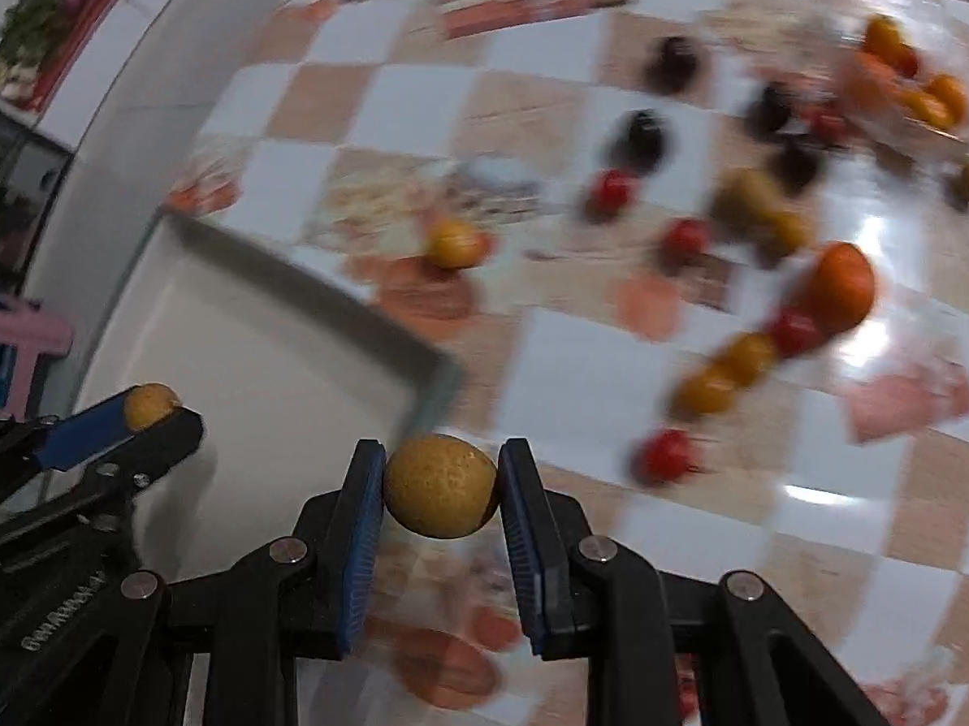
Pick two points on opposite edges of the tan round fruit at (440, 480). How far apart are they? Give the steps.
Real span ≈ 2.3 cm
Edge pixels: (440, 434), (440, 538)
Span in pixels = 538 - 434 = 104 px
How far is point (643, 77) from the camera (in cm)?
22.9
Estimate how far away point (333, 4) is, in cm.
31.2
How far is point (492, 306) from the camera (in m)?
0.23
